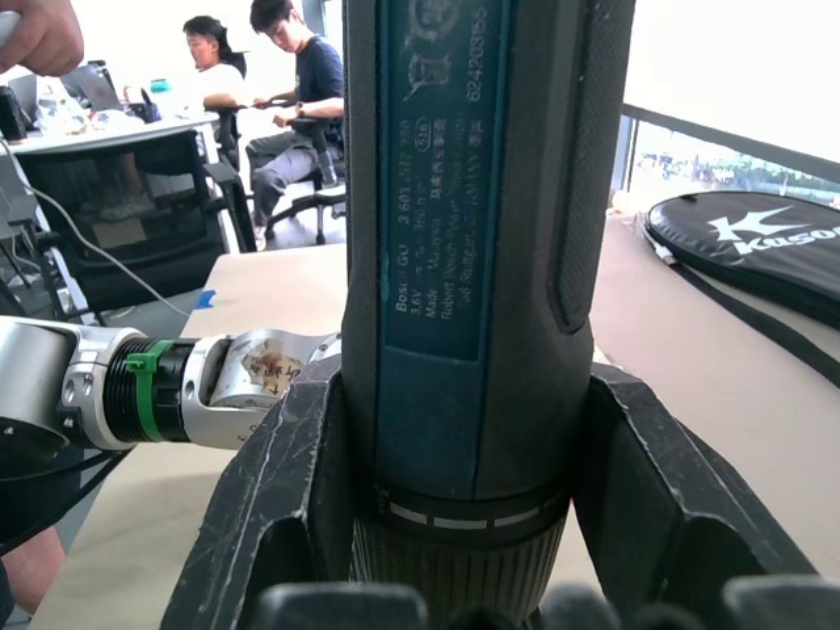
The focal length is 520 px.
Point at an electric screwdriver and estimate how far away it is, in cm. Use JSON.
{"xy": [482, 138], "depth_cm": 5.9}
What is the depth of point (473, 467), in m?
0.07
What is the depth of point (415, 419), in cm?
7.0
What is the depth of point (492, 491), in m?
0.07
